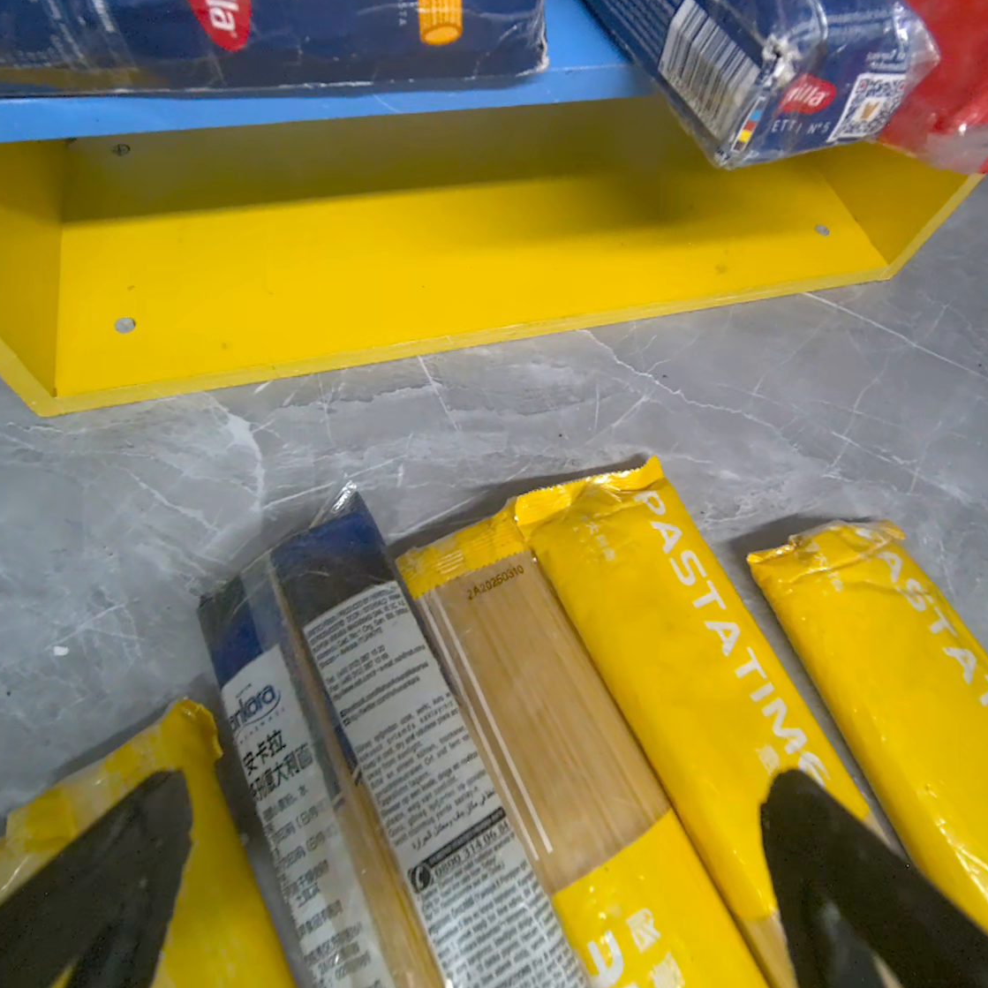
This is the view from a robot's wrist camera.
1. I'm trying to aim at the yellow bag at column 224, row 945 — tell me the sideways and up/down shift.
79 millimetres to the left, 121 millimetres down
2. To aim at the white label at column 483, row 905, where should the TCP go, across and up or down?
2 millimetres to the right, 108 millimetres down
3. By how much should the gripper move forward to bring its tips level with the white label at column 483, row 905?
46 millimetres
